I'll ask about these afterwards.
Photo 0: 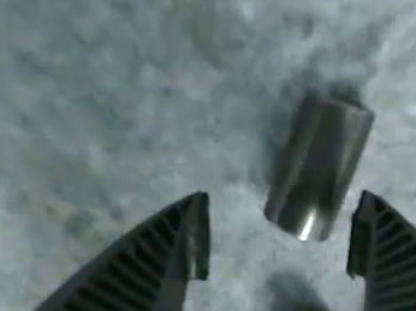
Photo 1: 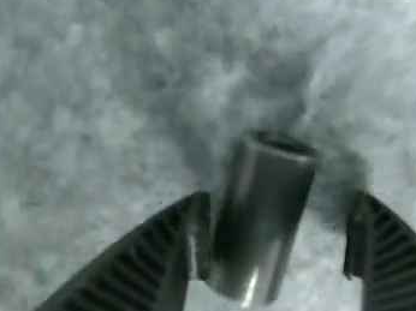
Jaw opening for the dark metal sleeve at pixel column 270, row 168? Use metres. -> 0.018 m.
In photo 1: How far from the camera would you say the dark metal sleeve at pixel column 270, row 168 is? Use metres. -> 0.117 m.
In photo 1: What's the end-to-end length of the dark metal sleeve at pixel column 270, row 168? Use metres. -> 0.039 m.
